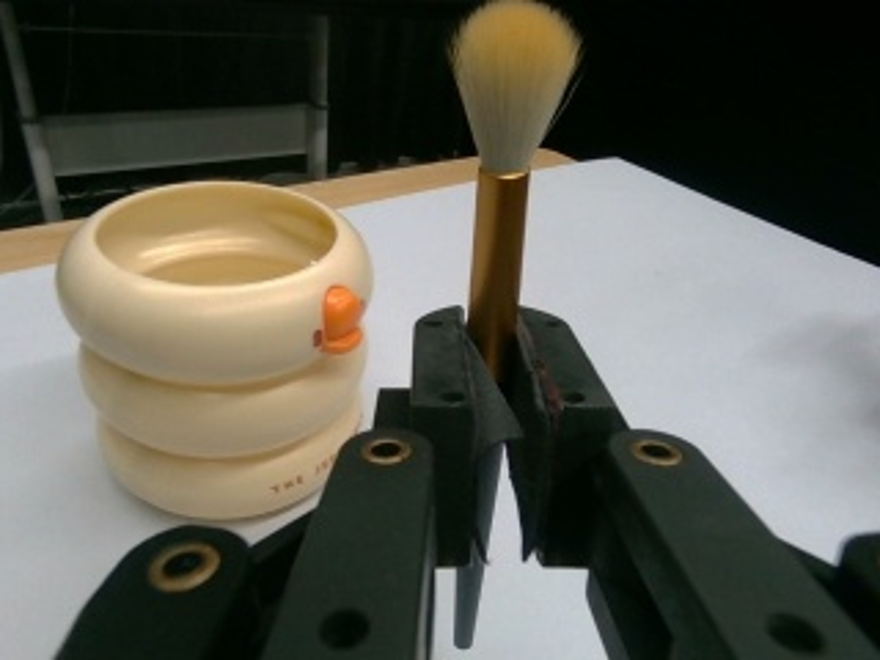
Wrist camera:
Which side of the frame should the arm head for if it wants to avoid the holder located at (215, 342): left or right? Right
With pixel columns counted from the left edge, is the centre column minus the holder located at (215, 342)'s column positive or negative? Positive
